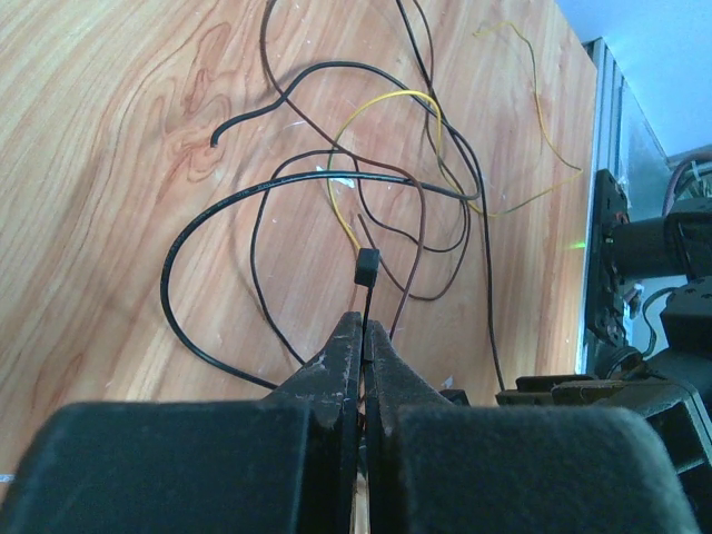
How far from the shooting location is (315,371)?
0.309ft

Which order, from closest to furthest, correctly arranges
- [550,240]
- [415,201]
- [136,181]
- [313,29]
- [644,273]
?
1. [136,181]
2. [313,29]
3. [415,201]
4. [550,240]
5. [644,273]

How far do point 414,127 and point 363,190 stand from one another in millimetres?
71

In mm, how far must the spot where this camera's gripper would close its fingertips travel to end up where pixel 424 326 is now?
124

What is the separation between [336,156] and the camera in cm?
23.8

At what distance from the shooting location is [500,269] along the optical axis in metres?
0.331

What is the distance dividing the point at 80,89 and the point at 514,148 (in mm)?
320

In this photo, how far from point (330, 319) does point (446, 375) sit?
0.315ft

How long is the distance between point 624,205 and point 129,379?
0.556m

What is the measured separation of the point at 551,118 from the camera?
43.1cm

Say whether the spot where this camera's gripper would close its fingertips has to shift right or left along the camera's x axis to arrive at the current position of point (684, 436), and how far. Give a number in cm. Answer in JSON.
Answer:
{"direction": "right", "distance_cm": 11.0}

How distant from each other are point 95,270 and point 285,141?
0.350ft

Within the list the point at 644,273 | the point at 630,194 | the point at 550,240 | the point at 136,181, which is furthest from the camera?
the point at 630,194

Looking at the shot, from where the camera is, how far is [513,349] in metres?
0.330

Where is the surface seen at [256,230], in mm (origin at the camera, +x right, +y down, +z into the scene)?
(-49, -18, 200)

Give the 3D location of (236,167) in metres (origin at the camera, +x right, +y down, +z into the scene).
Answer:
(-0.058, -0.047, 0.198)

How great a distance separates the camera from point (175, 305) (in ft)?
0.566

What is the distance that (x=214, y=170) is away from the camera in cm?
19.1

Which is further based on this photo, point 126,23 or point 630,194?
point 630,194

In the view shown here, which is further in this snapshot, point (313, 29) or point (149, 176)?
point (313, 29)

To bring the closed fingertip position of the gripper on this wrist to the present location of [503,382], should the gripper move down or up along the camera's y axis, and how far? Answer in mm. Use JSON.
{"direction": "down", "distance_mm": 62}

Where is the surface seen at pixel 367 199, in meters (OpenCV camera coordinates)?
(0.003, -0.041, 0.250)

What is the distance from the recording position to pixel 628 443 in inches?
1.26

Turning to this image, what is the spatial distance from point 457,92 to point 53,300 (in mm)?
291

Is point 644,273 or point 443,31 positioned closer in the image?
point 443,31

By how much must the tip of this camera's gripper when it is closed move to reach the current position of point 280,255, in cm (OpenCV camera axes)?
(-3.8, -2.6, 5.8)

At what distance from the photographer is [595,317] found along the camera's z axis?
423 mm
